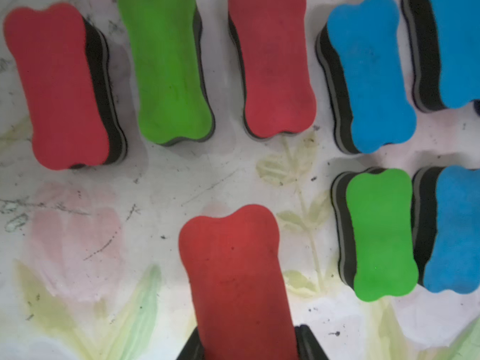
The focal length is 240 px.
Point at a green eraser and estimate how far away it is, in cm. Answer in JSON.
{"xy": [162, 21], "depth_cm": 11.4}
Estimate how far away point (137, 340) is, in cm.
15.9
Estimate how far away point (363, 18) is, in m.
0.120
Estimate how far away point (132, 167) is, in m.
0.143
